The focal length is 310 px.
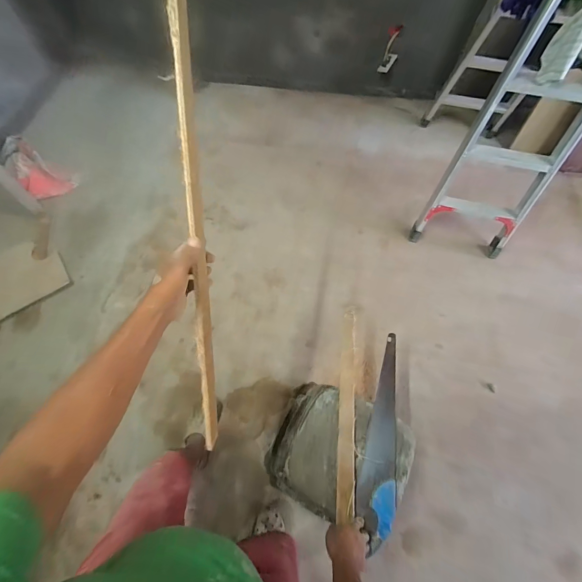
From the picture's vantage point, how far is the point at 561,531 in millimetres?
1082

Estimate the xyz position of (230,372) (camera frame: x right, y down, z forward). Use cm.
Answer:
(-28.0, 37.5, 141.0)

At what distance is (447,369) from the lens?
1457mm

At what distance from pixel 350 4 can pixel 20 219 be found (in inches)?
95.73

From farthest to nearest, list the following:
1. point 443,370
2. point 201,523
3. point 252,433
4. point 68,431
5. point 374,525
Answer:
1. point 443,370
2. point 252,433
3. point 201,523
4. point 374,525
5. point 68,431

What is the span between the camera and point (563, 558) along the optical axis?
1.08 meters

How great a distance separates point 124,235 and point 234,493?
4.421 ft

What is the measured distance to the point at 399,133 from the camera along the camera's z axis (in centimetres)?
230.9

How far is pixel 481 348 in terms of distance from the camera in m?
1.53

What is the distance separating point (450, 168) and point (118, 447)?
1900 mm

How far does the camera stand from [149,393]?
52.80 inches

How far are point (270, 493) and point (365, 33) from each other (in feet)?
9.21

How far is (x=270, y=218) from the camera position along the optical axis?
73.33 inches

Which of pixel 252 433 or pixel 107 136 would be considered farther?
pixel 107 136

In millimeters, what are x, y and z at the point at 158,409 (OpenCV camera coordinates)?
(-585, 519, 1335)

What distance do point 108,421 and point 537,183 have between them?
1850 mm

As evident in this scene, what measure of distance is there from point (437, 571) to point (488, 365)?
0.86 meters

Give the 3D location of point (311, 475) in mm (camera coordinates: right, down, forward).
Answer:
(54, 491, 823)

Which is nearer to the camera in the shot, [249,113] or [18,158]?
[18,158]

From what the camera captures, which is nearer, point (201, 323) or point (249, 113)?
point (201, 323)

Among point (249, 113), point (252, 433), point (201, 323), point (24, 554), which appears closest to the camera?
point (24, 554)

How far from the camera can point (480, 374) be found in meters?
1.51

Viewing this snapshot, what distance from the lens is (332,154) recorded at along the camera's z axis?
2187 millimetres
